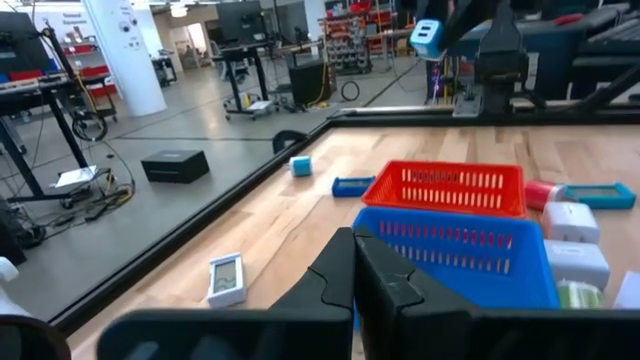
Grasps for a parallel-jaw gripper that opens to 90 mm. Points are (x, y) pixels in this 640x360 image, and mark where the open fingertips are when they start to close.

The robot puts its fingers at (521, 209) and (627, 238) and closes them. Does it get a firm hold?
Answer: No

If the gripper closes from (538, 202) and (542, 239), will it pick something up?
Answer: No

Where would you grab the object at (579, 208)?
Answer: [[535, 219], [602, 224]]

